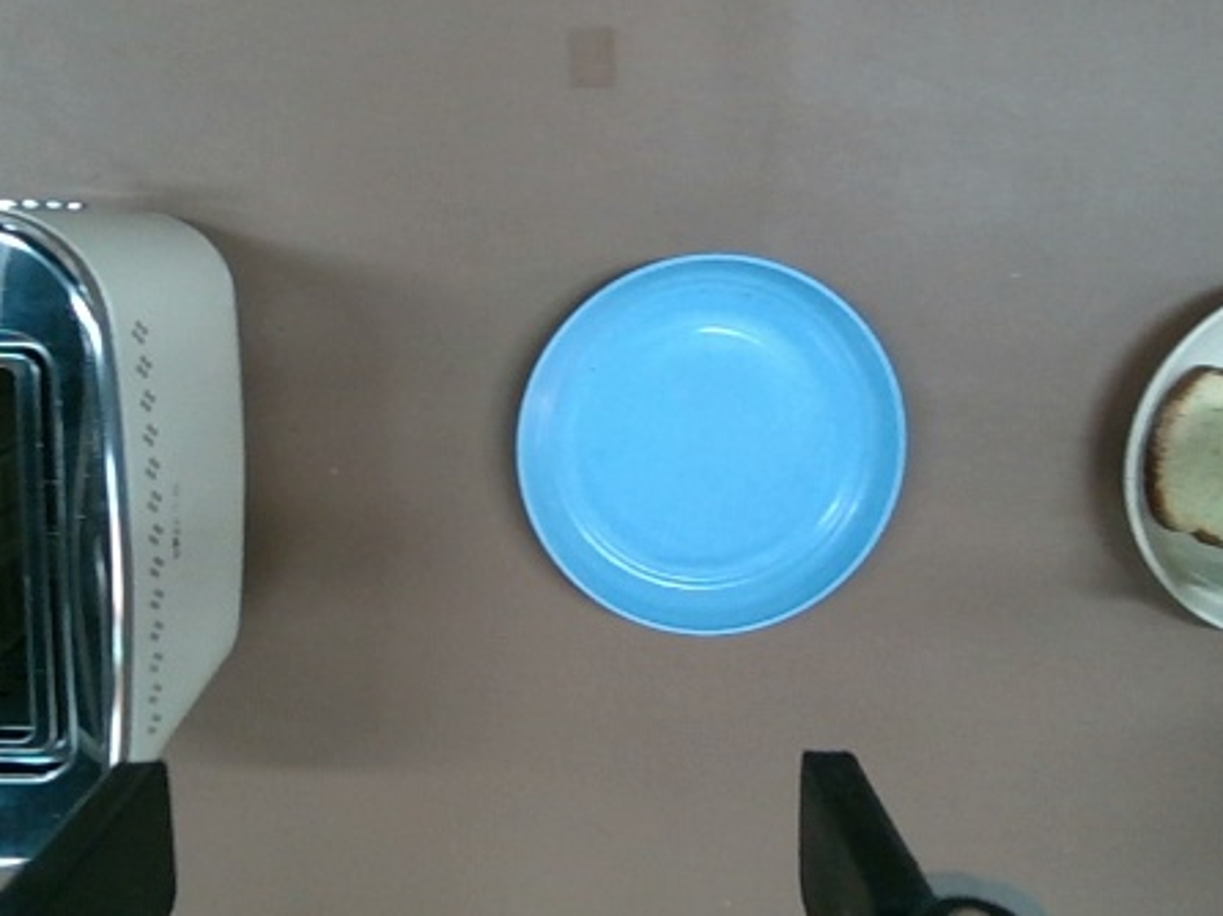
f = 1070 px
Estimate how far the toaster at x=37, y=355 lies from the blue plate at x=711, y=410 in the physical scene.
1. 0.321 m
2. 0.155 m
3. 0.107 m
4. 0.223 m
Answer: 1
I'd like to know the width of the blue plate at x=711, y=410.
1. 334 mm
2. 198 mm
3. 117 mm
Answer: 2
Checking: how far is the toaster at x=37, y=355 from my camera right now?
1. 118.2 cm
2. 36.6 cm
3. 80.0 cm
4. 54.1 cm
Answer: 2
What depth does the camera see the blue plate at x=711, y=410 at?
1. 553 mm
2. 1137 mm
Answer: 1
